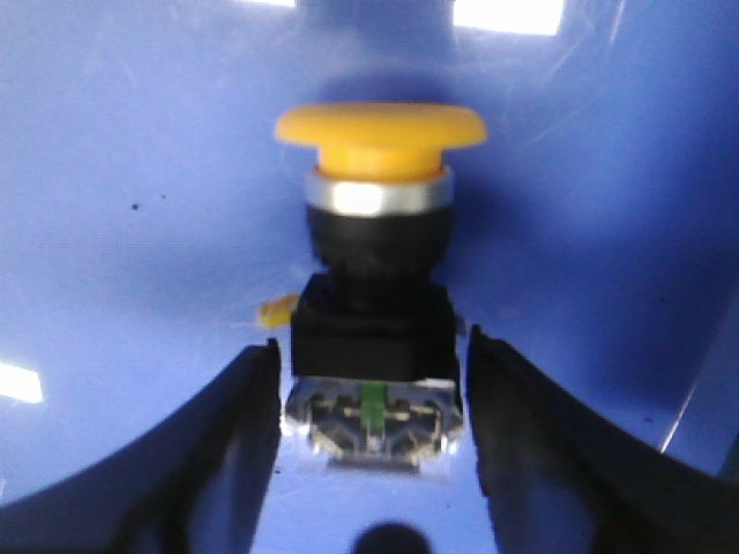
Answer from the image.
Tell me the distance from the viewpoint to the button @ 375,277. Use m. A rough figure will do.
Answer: Depth: 0.11 metres.
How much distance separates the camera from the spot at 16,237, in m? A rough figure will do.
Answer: It's roughly 0.15 metres from the lens.
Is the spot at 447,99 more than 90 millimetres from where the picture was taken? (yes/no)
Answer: yes
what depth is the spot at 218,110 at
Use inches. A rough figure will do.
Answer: 5 inches.
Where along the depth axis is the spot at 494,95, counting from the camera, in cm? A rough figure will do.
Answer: Around 13 centimetres.
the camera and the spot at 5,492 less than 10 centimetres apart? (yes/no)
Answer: no
